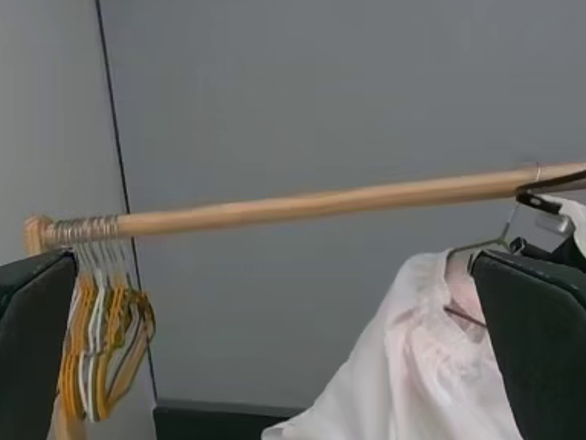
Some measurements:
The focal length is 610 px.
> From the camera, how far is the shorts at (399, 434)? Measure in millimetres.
543
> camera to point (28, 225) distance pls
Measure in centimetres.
68.0
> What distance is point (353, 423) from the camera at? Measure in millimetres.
597
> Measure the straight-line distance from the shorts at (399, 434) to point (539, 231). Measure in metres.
0.213
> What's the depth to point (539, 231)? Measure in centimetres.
48.3
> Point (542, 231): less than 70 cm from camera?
yep
